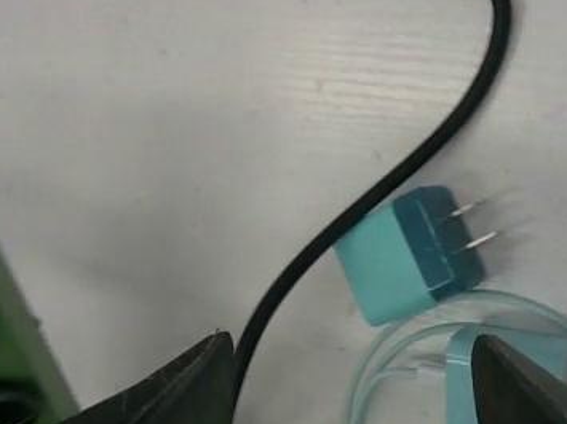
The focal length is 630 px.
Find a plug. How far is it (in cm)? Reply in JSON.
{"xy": [411, 257], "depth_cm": 22.6}
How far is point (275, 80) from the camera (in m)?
0.28
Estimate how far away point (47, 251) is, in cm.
38.0
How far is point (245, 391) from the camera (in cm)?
31.3
